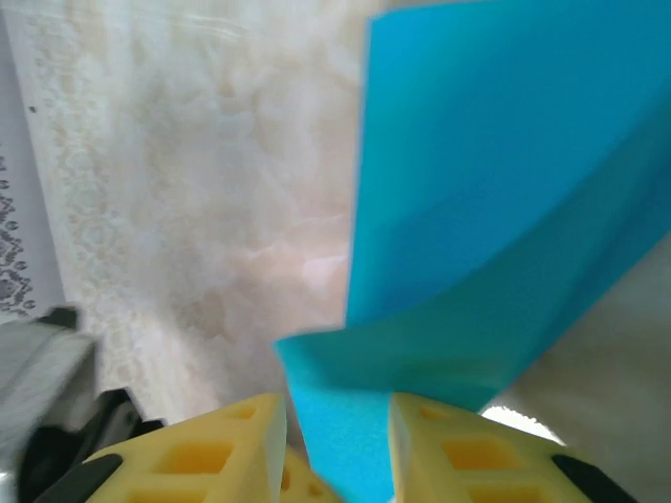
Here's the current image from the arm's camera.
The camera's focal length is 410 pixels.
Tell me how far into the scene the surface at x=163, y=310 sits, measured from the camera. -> approximately 26.5 centimetres
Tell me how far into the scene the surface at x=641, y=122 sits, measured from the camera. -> approximately 6.2 centimetres
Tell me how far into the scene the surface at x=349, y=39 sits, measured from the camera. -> approximately 11.3 centimetres
